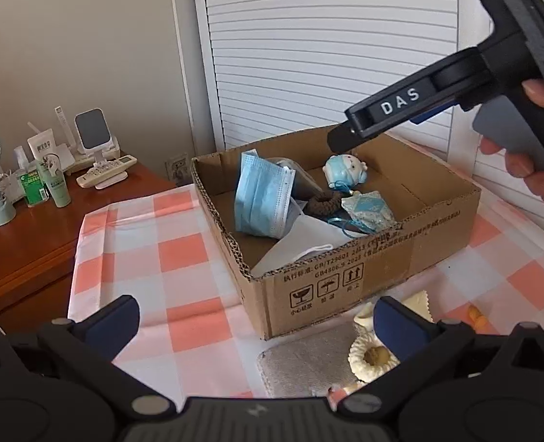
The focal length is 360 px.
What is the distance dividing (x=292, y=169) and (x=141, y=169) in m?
0.454

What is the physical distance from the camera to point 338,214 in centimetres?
40.2

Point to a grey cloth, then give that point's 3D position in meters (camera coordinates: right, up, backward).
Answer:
(300, 365), at (0.022, -0.110, -0.259)

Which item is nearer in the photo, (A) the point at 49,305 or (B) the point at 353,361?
(B) the point at 353,361

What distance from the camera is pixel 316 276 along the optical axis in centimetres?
27.6

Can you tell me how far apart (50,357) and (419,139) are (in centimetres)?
66.2

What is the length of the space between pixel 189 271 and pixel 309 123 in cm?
54.3

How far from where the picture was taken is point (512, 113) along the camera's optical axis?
0.544 ft

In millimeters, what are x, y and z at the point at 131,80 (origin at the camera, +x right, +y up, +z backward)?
(-389, 392, -898)

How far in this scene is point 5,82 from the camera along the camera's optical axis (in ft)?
2.136

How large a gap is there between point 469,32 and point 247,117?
0.662 metres

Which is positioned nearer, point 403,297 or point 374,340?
point 374,340

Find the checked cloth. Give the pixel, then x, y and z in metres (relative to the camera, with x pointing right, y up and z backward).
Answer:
(183, 257), at (-0.100, -0.041, -0.400)

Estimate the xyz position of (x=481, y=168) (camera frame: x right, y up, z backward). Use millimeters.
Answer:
(341, 84, -510)

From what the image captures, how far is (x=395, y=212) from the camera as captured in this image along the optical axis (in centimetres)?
40.8

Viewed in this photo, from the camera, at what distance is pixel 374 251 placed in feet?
0.953

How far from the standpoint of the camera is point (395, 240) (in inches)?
11.64

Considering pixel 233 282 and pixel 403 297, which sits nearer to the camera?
pixel 403 297

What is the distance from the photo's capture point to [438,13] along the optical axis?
46.8 cm
